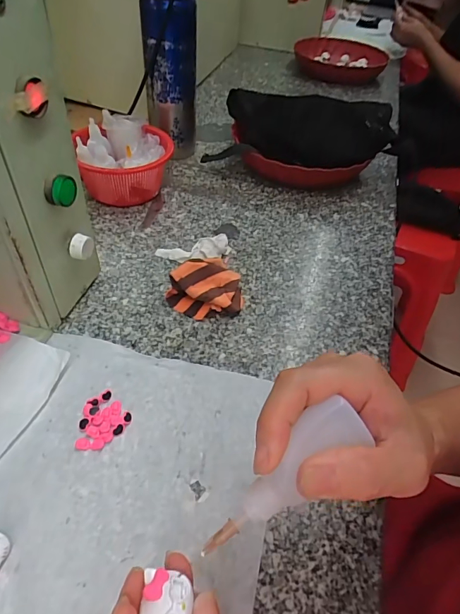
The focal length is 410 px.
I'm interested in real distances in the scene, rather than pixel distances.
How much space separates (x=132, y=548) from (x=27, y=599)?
7.3 centimetres

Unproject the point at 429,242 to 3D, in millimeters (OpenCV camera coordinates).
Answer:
(500, -162, 1036)

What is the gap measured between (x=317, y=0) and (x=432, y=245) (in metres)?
0.771

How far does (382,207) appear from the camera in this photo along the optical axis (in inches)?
26.19

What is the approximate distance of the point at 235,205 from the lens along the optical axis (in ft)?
2.088

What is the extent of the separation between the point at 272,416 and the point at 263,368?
249 millimetres

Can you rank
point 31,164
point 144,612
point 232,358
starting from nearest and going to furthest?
point 144,612, point 31,164, point 232,358

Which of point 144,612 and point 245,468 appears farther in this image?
point 245,468

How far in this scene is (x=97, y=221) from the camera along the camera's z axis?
0.583 metres

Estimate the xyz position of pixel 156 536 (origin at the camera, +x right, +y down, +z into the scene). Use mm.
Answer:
(-56, 175, 316)

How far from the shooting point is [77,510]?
323mm

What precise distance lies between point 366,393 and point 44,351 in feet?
1.054

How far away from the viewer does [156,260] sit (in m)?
0.534

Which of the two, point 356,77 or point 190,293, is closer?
point 190,293

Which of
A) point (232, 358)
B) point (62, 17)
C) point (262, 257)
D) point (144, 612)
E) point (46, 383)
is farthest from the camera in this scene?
point (62, 17)

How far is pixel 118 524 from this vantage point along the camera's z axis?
12.55 inches

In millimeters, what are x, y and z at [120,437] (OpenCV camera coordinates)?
(-98, 116, 367)

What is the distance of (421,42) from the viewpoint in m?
1.248

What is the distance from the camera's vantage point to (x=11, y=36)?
0.288m

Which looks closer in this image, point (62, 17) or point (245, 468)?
point (245, 468)

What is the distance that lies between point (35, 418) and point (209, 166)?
1.615 ft

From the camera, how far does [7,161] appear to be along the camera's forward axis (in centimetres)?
31.4

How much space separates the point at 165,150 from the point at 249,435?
0.422 metres
